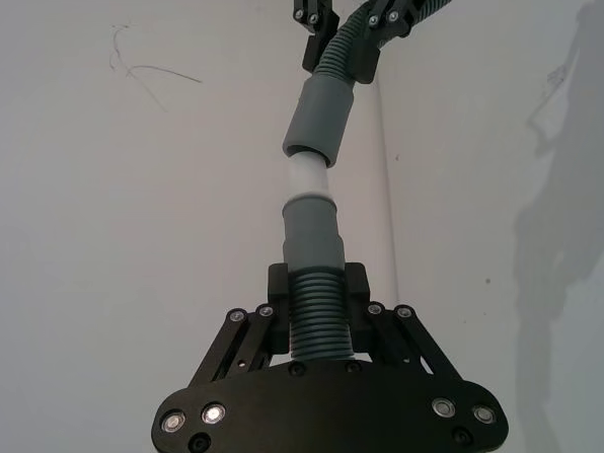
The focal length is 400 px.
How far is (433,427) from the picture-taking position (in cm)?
8.7

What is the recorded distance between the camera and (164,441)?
0.294ft

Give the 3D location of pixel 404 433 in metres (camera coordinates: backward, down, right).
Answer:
(-0.086, 0.044, 0.022)

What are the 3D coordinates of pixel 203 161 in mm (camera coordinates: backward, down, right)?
(-531, -86, -132)

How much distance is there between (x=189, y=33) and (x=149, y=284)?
0.359m

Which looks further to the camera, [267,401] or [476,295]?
[476,295]

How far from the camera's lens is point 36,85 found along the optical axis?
0.489 metres

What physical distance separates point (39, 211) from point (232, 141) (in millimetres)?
248

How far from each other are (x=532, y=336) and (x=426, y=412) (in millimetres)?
259

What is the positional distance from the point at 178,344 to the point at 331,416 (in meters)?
0.415

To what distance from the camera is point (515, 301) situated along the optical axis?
322 millimetres

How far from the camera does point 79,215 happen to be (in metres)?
0.470

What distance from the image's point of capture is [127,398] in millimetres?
437

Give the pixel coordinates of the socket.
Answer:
(319, 125)

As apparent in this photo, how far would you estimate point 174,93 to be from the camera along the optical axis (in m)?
0.543

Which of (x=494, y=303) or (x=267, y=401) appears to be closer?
(x=267, y=401)

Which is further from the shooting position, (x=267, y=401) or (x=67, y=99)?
(x=67, y=99)

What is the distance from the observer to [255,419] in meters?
0.093
